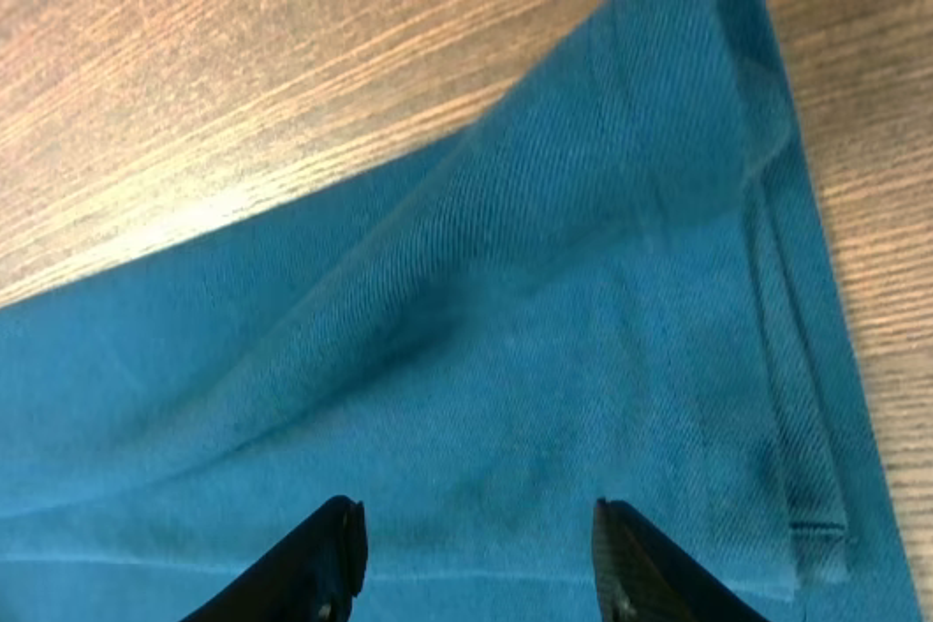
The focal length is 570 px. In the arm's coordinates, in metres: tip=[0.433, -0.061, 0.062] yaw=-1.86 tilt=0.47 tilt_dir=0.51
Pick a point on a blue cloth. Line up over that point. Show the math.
Blue cloth: pixel (516, 332)
Where the gripper would land: (566, 413)
Error right in the picture: about -0.015 m
Error up in the picture: about 0.023 m
Picture right, in the arm's axes = (cos(yaw), sin(yaw)) = (cos(-1.86), sin(-1.86)) = (-0.285, -0.958)
Picture up, in the arm's axes = (-sin(yaw), cos(yaw)) = (0.958, -0.285)
Move = error right * picture right + error up * picture up = -0.015 * (-0.285, -0.958) + 0.023 * (0.958, -0.285) = (0.026, 0.008) m
Target = tip + move = (0.433, -0.061) + (0.026, 0.008) = (0.459, -0.053) m
Distance to move = sqrt(0.026^2 + 0.008^2) = 0.027 m
Lined up already (within 0.02 m)? 0.027 >= 0.02, so no
